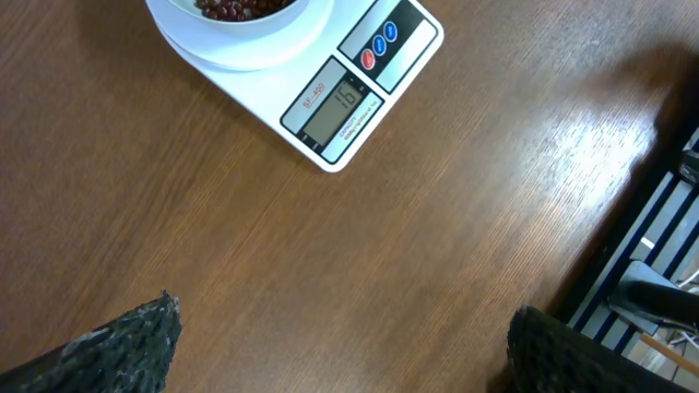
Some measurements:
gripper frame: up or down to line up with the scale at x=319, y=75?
up
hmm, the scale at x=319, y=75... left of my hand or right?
left
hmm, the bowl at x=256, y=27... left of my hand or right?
left
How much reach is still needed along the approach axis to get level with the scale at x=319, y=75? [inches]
8.7 inches
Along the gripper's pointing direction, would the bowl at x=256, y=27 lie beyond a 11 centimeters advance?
yes
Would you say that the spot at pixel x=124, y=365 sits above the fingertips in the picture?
no
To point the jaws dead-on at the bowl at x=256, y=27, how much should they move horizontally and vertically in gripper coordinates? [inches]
2.4 inches to the left and 2.8 inches up
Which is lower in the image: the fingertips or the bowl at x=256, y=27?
the fingertips
